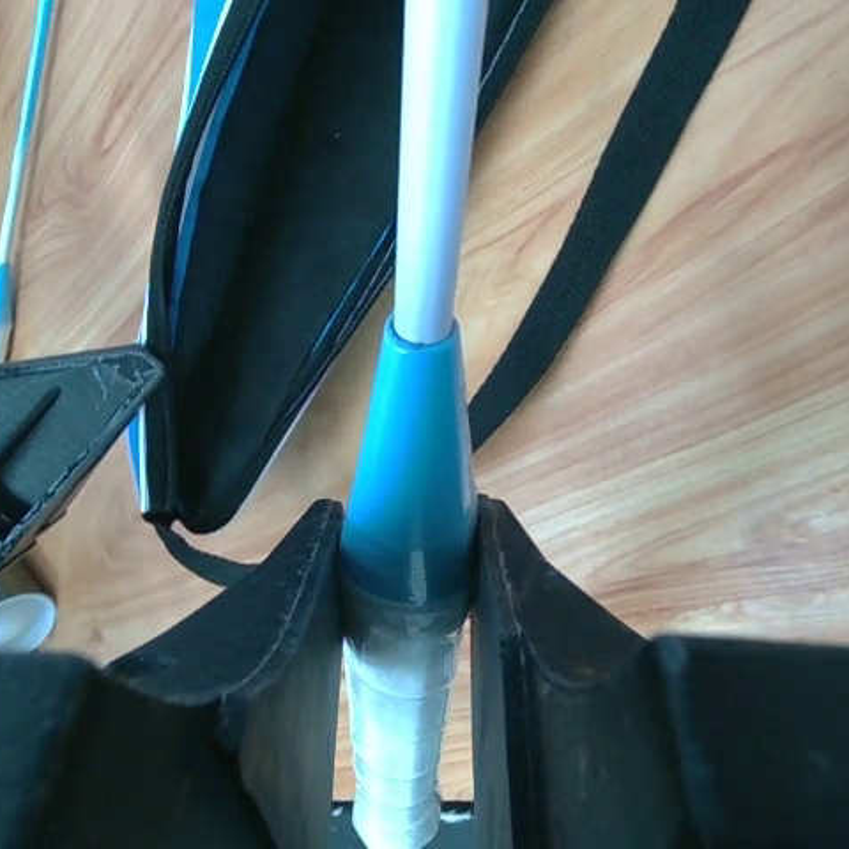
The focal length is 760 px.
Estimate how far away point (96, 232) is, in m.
0.424
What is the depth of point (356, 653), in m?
0.126
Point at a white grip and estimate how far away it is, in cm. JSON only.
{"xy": [398, 664], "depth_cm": 12.4}
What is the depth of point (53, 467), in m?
0.259
